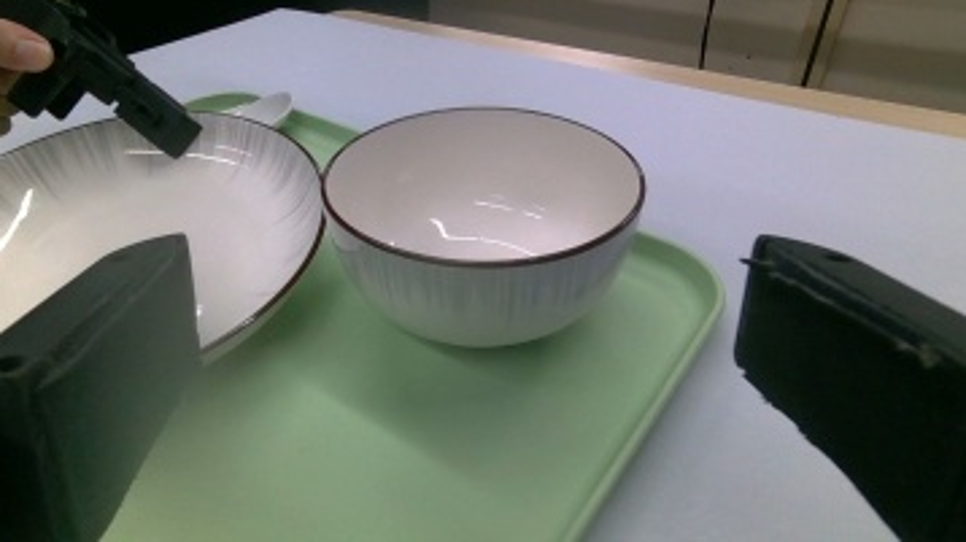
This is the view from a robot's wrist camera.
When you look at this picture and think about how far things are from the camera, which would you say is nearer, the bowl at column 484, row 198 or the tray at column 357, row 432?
The tray.

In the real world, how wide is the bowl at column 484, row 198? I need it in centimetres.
10.2 centimetres.

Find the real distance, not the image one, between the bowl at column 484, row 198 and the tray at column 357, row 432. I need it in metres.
0.118 metres.

